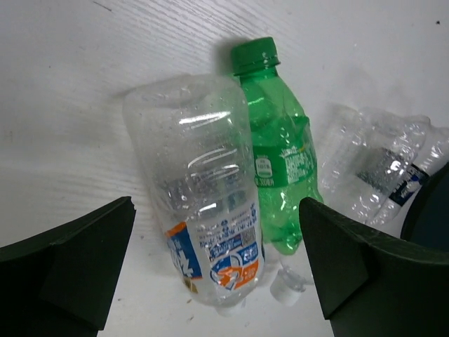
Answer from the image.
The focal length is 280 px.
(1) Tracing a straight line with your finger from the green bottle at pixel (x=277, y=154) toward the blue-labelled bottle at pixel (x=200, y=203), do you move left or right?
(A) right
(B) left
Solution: (B)
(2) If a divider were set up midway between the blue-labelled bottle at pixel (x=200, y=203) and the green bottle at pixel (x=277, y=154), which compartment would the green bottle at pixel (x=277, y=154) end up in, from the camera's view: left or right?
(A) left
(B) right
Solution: (B)
